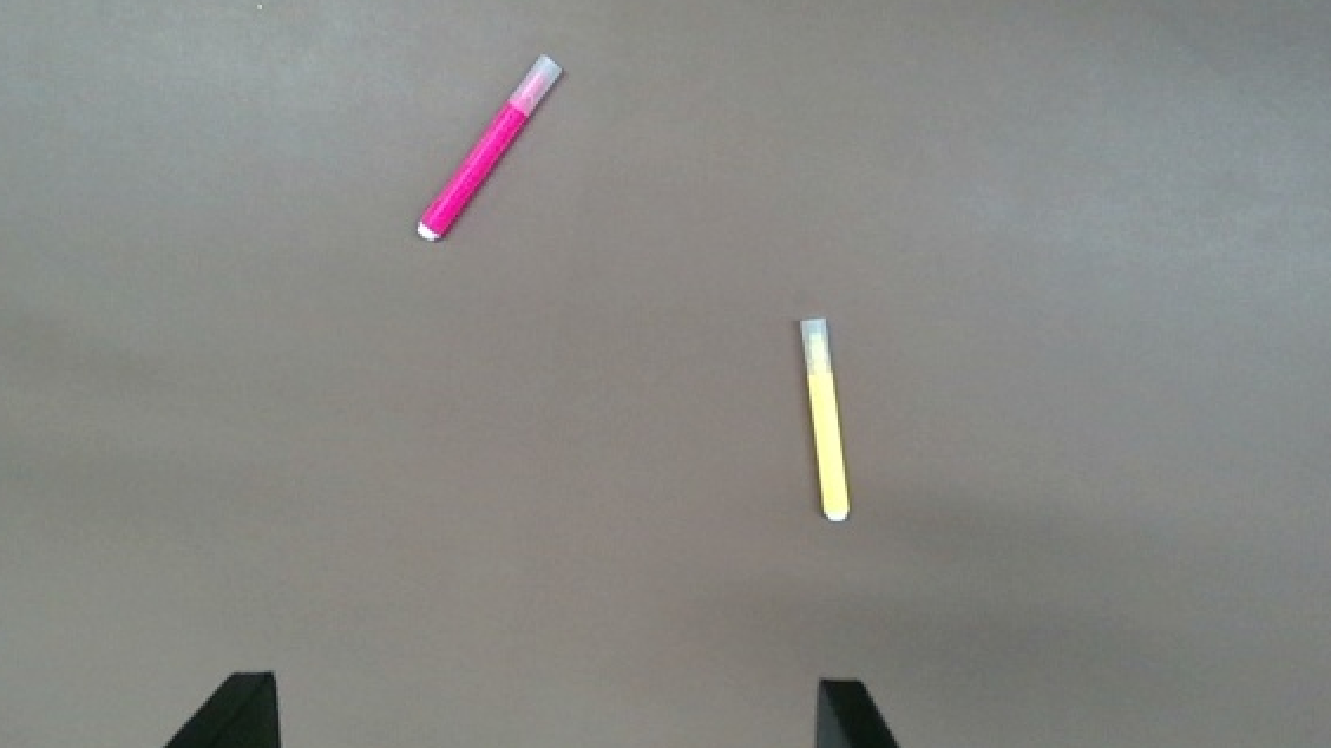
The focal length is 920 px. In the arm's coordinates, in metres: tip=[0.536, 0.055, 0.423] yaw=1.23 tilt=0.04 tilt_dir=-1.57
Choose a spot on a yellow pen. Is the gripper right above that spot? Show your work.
Yellow pen: pixel (812, 331)
Spot straight below the gripper: (616, 377)
Gap right in the image ≈ 0.125 m
Gap up in the image ≈ 0.027 m
Image right, in the arm's axes = (cos(yaw), sin(yaw)) = (cos(1.23), sin(1.23)) = (0.334, 0.942)
Image up, in the arm's axes = (-sin(yaw), cos(yaw)) = (-0.942, 0.334)
Move = gap right × image right + gap up × image up = 0.125 × (0.334, 0.942) + 0.027 × (-0.942, 0.334) = (0.016, 0.127) m
New position = tip + move = (0.536, 0.055) + (0.016, 0.127) = (0.552, 0.182) m
Length of the move = √(0.016² + 0.127²) = 0.128 m
Lined up (within 0.02 m)? 0.128 ≥ 0.02, so no
